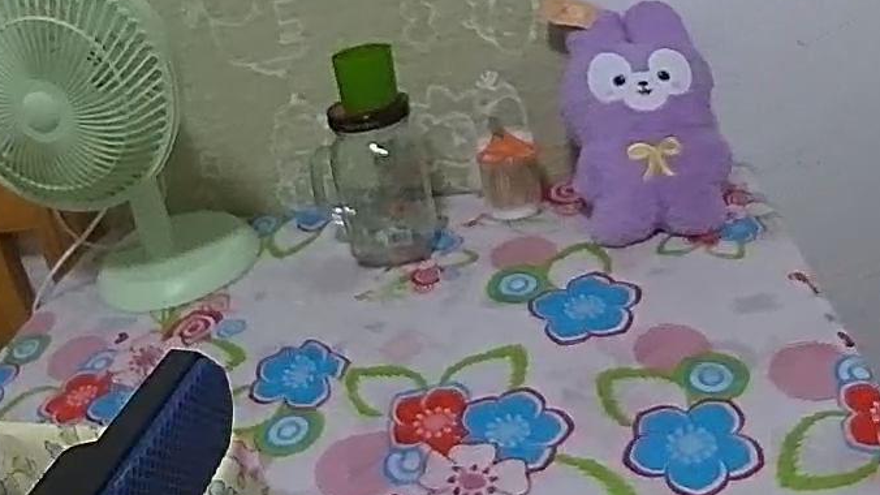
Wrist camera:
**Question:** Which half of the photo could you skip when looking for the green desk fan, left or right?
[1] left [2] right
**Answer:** [2]

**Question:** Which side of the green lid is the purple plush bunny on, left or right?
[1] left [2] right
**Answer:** [2]

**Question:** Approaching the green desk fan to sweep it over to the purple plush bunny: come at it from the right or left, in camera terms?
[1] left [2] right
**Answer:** [1]

